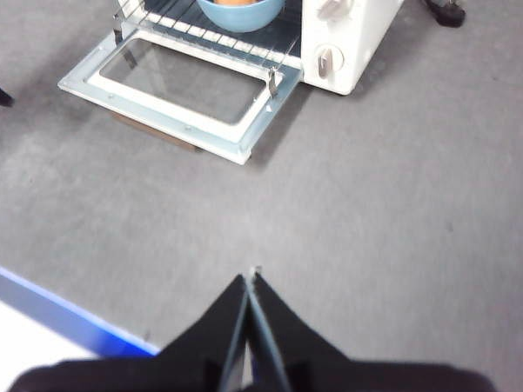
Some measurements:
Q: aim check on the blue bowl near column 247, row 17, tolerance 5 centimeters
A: No
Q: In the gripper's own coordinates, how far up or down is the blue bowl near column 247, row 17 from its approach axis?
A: Up by 11.1 centimeters
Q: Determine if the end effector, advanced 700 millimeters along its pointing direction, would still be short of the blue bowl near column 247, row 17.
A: No
